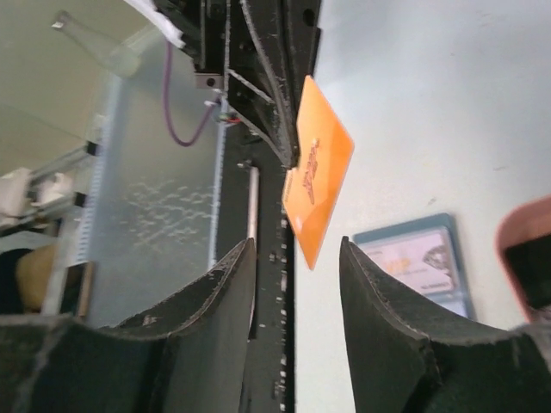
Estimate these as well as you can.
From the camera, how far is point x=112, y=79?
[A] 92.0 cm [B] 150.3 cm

A

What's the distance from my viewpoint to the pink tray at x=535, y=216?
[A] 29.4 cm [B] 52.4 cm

A

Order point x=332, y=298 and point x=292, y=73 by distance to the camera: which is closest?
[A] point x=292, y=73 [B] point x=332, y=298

A

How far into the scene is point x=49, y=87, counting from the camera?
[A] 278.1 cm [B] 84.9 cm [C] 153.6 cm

C

